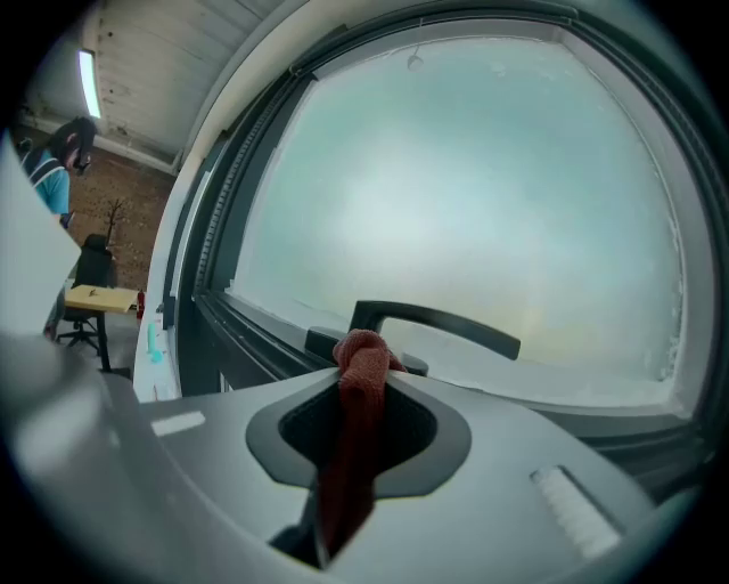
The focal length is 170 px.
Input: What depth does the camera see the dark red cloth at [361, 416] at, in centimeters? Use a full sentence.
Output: Seen from the camera, the dark red cloth at [361, 416] lies at a depth of 7.8 centimeters.
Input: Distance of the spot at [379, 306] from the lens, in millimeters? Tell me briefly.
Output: The spot at [379, 306] sits 135 millimeters from the camera.
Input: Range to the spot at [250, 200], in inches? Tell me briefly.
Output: The spot at [250, 200] is at a depth of 14.0 inches.
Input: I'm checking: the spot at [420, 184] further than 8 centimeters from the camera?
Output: yes
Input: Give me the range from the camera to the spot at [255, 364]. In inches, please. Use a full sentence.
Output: Looking through the camera, the spot at [255, 364] is about 5.3 inches away.
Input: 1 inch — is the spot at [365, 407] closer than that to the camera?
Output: no
